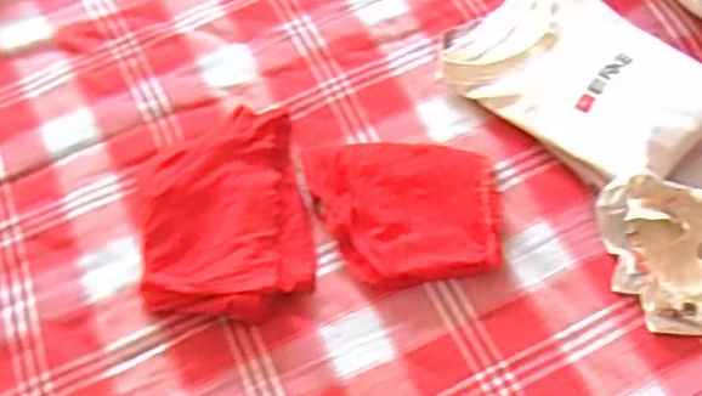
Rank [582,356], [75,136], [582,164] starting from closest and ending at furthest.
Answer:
[582,356] → [582,164] → [75,136]

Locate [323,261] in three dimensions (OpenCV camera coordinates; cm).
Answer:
(-2.9, 6.8, 80.1)

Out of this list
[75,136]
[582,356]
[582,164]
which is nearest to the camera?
[582,356]

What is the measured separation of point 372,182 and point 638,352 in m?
0.32

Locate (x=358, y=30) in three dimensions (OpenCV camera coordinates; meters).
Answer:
(0.010, -0.210, 0.941)

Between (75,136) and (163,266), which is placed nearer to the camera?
(163,266)

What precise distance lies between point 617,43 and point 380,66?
0.28 metres

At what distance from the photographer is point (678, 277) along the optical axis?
0.74m

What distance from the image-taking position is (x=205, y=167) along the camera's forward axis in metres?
0.83

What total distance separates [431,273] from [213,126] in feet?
1.05

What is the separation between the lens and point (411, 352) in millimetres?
758

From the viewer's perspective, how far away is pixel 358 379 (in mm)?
750

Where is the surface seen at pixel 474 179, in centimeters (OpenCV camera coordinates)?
(13.4, -2.0, 81.3)

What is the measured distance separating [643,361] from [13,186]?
0.72 m

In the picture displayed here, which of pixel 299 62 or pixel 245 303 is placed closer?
pixel 245 303

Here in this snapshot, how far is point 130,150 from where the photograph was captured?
0.88 m

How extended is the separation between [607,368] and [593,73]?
1.067 ft

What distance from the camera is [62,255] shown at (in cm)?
82.3

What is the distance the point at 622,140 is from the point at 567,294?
175mm

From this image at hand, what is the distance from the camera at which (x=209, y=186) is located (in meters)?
0.82

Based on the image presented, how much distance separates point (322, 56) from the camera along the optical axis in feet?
3.05

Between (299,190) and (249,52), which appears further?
(249,52)

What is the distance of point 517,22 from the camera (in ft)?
2.88
